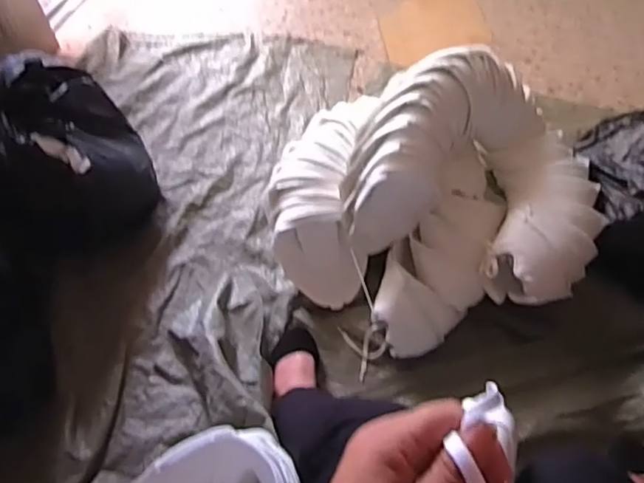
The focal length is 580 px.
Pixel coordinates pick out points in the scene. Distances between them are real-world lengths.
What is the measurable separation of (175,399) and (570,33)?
4.803ft

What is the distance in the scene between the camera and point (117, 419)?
3.458 ft

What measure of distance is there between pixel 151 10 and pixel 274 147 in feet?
2.274

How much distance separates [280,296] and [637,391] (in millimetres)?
678

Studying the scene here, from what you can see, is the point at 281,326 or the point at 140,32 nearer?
the point at 281,326

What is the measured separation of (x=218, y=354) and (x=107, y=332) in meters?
0.253

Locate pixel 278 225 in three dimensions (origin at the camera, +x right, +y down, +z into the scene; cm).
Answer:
(-8.6, -3.1, 114.2)

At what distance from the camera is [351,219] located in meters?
1.076

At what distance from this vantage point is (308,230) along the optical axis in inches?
46.09

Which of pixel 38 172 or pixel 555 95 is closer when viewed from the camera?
pixel 38 172

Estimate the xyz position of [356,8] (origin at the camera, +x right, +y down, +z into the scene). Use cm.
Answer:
(10.3, -69.6, 174.6)

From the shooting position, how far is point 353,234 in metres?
1.131

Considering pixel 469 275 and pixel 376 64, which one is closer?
pixel 469 275

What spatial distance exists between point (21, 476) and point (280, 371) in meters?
0.474

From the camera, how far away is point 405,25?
67.14 inches

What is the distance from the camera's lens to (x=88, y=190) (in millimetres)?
1147

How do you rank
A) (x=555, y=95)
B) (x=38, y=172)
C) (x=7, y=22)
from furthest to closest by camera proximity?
1. (x=555, y=95)
2. (x=7, y=22)
3. (x=38, y=172)

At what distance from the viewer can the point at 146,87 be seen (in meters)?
1.539

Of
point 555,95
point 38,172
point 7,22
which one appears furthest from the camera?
point 555,95

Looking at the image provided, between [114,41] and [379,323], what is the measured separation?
1.123 metres

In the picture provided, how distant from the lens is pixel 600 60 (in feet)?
5.320

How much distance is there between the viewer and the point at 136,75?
5.153 ft

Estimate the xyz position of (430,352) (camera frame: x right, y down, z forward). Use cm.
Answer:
(20.8, 21.2, 111.5)
